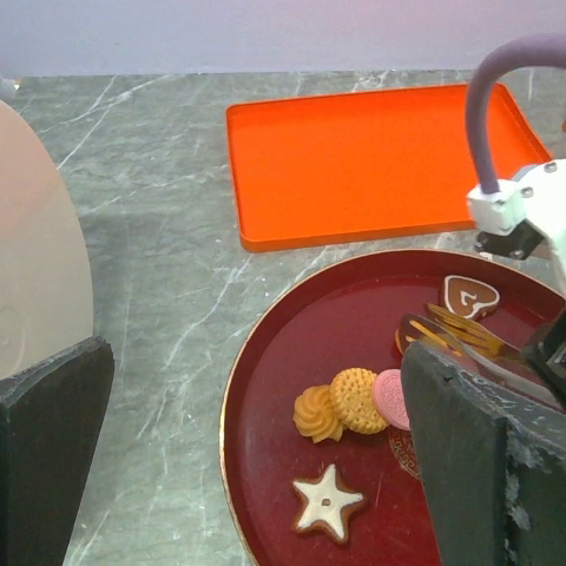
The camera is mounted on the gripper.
> What's the minimum gripper opening that fits around the heart at 469,295? Reply in plain English.
Around 4.3 cm, I'd say.
> depth from camera for the heart at 469,295
Reply in plain English.
Roughly 41.2 cm from the viewpoint.
> How far is the star at 330,501 from where the picture was taken? Reply in plain English.
The depth is 32.1 cm.
